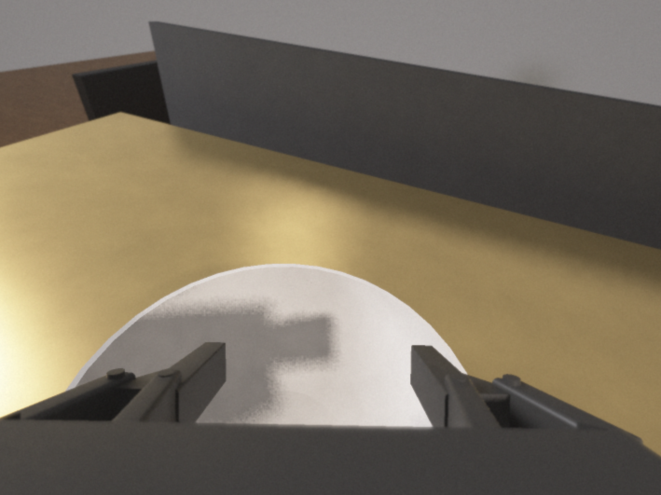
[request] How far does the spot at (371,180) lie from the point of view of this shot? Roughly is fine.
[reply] 47 centimetres
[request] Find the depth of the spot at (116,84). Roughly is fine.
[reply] 131 centimetres
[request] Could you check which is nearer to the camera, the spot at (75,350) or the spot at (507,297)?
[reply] the spot at (75,350)
